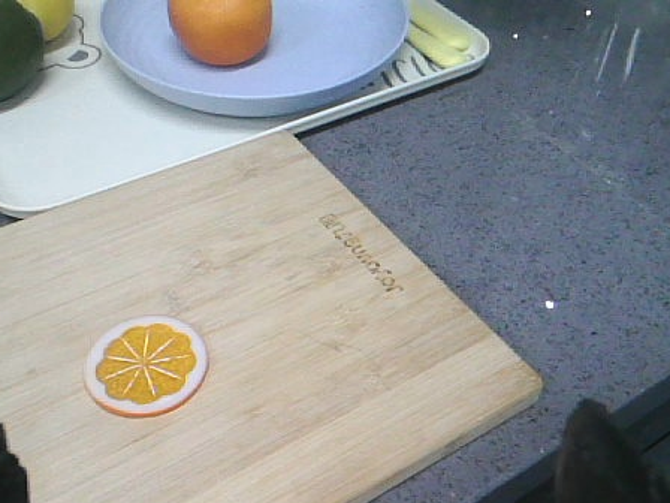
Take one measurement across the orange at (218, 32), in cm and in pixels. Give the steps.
True span ≈ 6.6 cm
Endpoints: (175, 32), (269, 32)
Span in the image = 269 − 175 = 94 px
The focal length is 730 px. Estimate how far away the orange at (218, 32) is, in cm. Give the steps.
Distance = focal length × true span ÷ span in the image = 730 × 6.6 ÷ 94 = 51.3 cm
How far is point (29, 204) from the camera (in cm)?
44.2
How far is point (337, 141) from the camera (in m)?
0.491
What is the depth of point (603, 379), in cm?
36.4
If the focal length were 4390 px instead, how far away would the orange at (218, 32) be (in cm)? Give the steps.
Distance = focal length × true span ÷ span in the image = 4390 × 6.6 ÷ 94 = 308.2 cm
